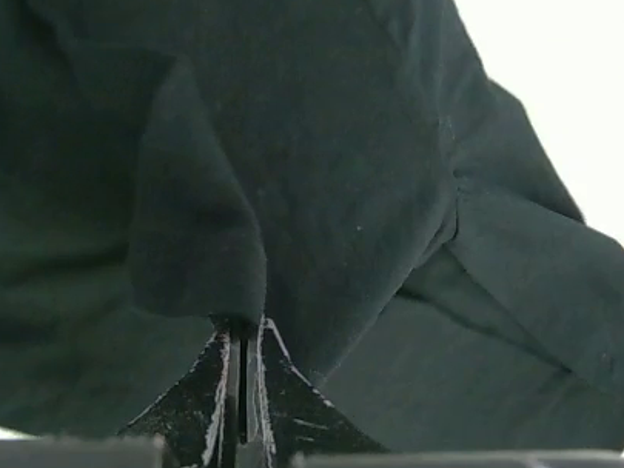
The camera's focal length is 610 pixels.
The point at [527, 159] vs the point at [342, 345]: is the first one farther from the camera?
yes
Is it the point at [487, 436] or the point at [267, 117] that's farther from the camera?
the point at [487, 436]
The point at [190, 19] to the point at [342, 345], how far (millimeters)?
142 millimetres
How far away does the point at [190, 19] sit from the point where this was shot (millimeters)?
213 millimetres
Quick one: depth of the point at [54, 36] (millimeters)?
197 millimetres
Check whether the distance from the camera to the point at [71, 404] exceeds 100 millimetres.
yes
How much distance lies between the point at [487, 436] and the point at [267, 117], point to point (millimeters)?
296 millimetres
